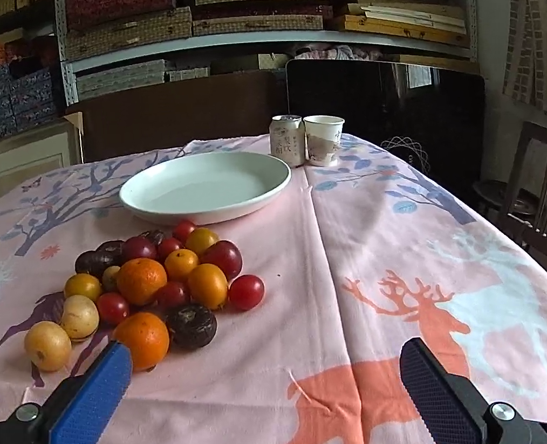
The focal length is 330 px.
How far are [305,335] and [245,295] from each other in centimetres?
6.2

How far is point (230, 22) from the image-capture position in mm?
1159

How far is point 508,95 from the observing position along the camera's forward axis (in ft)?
3.85

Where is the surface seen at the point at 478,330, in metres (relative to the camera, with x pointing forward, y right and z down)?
(0.232, 0.175, 0.088)

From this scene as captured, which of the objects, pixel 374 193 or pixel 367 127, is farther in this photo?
pixel 367 127

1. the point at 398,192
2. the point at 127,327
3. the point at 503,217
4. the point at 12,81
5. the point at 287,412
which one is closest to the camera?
the point at 287,412

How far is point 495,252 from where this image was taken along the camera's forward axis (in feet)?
1.05

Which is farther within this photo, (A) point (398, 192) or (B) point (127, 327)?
(A) point (398, 192)

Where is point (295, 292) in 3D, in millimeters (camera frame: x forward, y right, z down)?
(298, 20, 64)

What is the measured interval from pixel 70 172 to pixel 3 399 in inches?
24.36

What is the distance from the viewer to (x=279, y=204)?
46.5cm

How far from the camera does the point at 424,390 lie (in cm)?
8.4

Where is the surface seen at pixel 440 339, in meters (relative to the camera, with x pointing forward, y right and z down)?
(0.231, 0.136, 0.092)

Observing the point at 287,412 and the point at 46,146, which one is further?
the point at 46,146

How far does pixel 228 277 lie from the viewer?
307 millimetres

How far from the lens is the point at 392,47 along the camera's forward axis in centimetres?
136.1

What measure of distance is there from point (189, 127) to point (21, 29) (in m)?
1.08

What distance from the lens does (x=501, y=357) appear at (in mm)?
202

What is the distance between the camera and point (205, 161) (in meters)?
0.59

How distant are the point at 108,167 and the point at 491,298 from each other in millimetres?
739

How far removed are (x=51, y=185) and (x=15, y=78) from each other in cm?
110.6

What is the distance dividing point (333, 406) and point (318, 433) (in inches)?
0.90

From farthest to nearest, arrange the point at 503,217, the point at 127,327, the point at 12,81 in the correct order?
the point at 12,81, the point at 503,217, the point at 127,327
